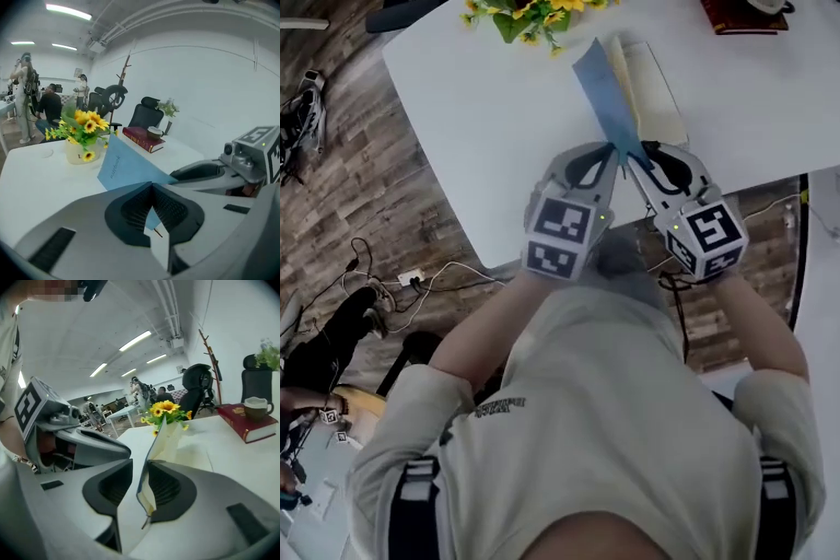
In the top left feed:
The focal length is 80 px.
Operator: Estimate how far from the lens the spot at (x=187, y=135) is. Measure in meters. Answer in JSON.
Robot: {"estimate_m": 0.939}
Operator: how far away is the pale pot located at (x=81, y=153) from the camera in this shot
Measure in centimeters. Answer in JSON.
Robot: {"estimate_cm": 24.3}
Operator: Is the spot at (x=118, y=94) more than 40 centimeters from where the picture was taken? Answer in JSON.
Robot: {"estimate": true}
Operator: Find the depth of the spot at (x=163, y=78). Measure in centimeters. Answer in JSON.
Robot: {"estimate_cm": 104.6}
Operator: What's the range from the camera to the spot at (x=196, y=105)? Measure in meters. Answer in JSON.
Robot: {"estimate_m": 0.815}
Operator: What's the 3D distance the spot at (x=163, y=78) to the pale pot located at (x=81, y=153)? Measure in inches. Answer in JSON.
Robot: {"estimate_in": 54.1}
